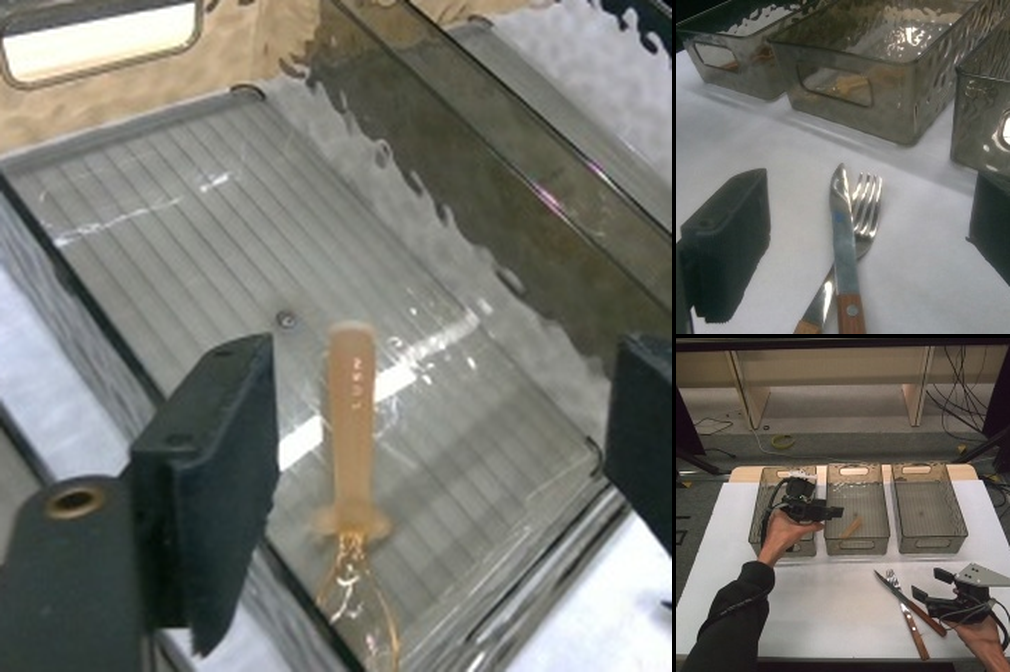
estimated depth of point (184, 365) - 24.2 centimeters
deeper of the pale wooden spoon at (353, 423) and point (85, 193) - point (85, 193)
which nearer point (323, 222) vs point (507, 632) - point (507, 632)
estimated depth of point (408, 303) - 27.9 centimeters
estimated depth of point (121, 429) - 22.2 centimeters
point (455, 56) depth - 26.1 centimeters
